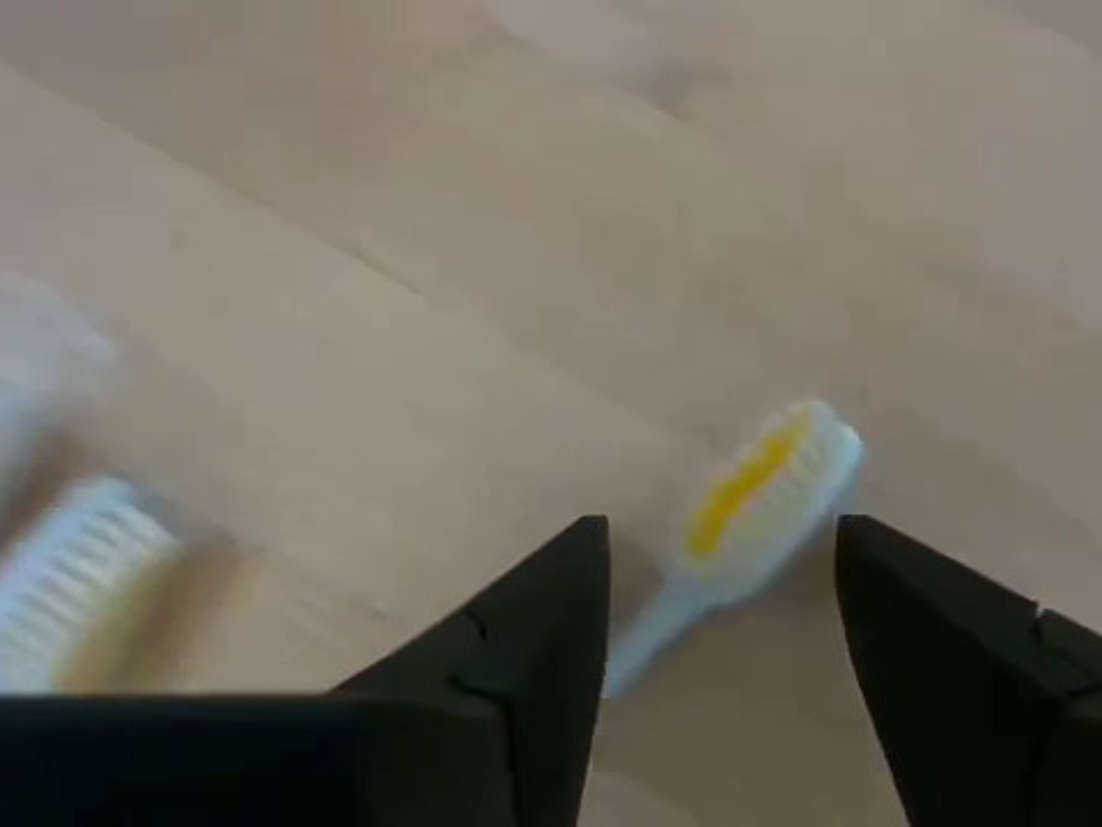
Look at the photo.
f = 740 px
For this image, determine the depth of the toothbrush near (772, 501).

about 10.9cm

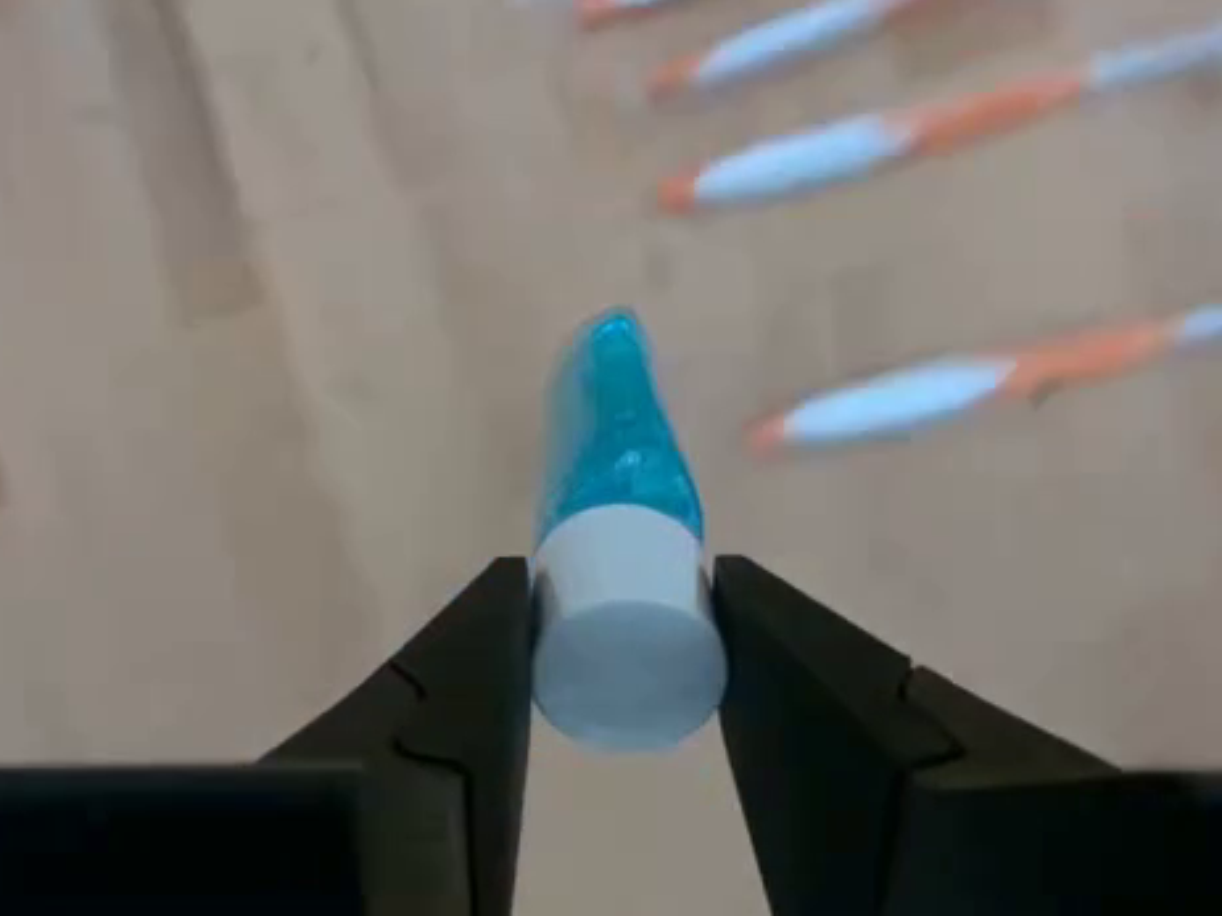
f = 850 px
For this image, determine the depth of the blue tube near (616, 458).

about 11.8cm

